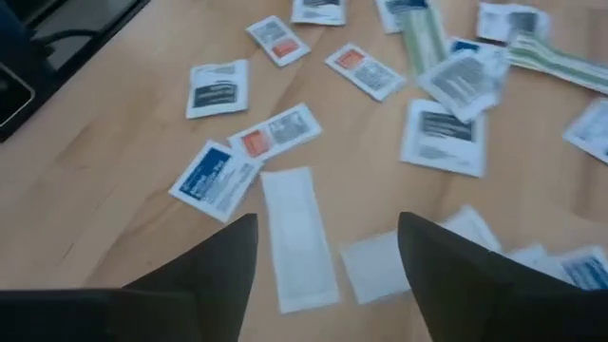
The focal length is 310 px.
**Report the longest visible dimension of the scattered packets. I need it in centimetres. Reply in plain English.**
It measures roughly 8.9 centimetres.

**Hey, how wide's the scattered packets in centimetres? Reply in plain English.**
Best guess: 3.4 centimetres.

**Camera distance of the scattered packets in centimetres? Reply in plain English.**
It's roughly 19.2 centimetres from the lens.

